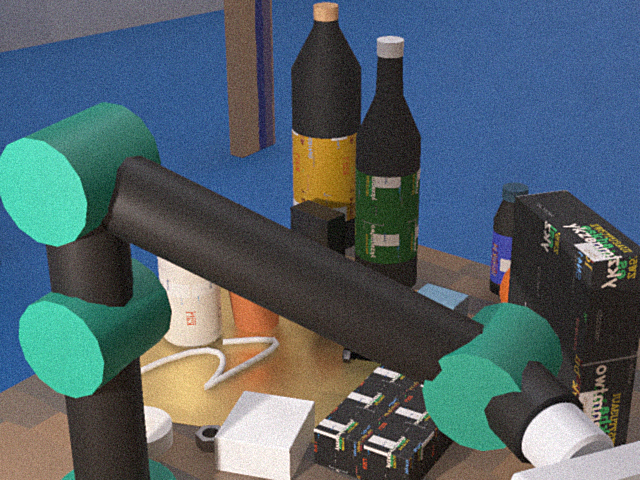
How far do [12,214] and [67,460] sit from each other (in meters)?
0.324

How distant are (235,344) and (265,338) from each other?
0.034m

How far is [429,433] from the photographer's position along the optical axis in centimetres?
102.1

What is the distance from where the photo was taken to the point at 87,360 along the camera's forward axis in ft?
2.775

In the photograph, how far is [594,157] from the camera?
3.432 meters

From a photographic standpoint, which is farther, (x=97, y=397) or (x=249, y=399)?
(x=249, y=399)

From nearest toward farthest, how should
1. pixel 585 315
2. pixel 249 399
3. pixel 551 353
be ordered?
1. pixel 551 353
2. pixel 585 315
3. pixel 249 399

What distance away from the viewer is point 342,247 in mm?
1383

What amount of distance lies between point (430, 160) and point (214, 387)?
232.8 centimetres

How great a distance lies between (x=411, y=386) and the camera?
109.3cm

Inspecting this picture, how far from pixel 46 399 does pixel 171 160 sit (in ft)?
7.632

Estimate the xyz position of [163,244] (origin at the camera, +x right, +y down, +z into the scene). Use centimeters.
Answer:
(-11.4, 0.3, 82.1)

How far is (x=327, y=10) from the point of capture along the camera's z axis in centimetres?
135.6

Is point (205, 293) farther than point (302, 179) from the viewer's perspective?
No

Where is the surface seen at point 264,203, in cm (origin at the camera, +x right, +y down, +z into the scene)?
(-15.4, -10.1, 312.9)

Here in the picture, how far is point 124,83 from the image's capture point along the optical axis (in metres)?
4.153

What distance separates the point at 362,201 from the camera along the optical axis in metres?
1.318

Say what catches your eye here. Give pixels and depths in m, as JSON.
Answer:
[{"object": "bottle", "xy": [326, 117], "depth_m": 1.383}, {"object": "nut", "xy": [206, 438], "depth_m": 1.063}]
